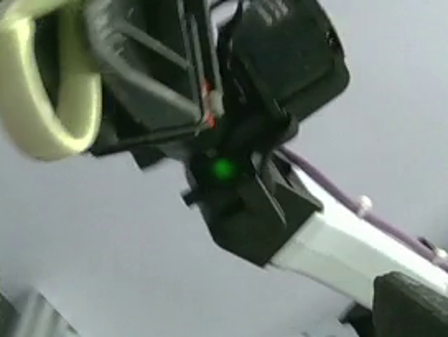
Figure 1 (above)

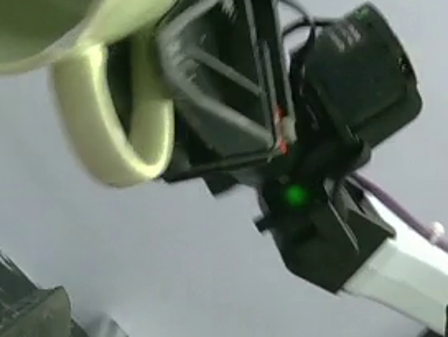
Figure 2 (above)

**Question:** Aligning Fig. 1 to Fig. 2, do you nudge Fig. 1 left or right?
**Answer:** right

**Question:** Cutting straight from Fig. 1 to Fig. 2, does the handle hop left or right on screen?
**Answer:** right

